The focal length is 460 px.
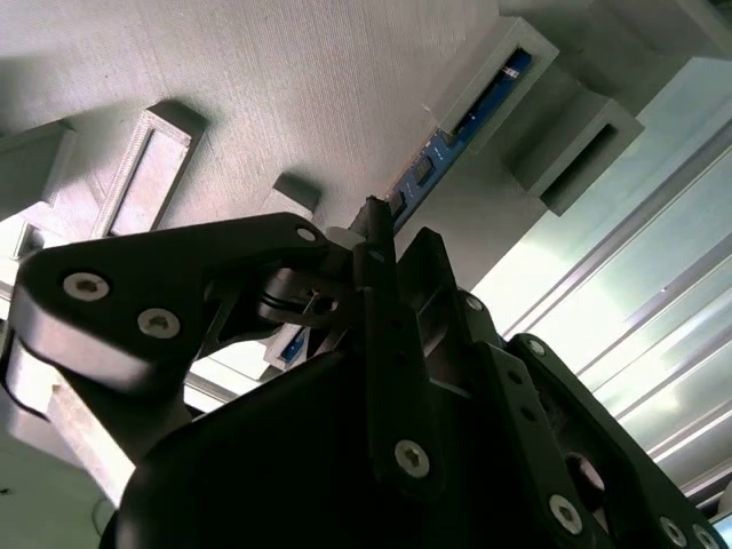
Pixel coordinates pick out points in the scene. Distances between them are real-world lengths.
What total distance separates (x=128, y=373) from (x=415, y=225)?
126 mm

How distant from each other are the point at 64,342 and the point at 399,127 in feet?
0.40

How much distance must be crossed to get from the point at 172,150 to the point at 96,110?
0.03 metres

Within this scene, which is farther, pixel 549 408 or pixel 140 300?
pixel 549 408

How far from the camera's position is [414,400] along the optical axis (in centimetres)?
7.6

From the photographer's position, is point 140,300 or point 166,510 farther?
point 140,300

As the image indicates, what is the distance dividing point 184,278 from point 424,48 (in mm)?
108

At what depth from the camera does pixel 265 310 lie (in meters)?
0.11

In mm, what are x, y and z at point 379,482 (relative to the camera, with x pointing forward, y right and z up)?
(61, 2, -28)

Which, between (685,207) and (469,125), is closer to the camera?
(469,125)

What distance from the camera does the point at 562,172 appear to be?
144 millimetres

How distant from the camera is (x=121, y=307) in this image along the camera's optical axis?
0.07 m

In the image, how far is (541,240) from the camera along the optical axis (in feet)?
0.59

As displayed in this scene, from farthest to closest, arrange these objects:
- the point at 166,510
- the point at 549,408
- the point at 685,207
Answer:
1. the point at 685,207
2. the point at 549,408
3. the point at 166,510

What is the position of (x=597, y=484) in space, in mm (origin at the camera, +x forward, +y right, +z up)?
(87, 45, -42)

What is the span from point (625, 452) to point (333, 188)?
0.12 metres

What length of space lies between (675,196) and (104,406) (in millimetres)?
195

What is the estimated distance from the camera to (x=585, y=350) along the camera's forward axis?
210 mm

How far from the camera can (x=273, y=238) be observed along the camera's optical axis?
0.346ft

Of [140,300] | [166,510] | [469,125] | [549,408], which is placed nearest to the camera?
[166,510]

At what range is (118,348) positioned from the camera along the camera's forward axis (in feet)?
0.21

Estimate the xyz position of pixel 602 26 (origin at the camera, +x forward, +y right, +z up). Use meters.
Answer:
(0.139, 0.074, 0.076)

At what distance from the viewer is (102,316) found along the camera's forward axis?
0.07 m
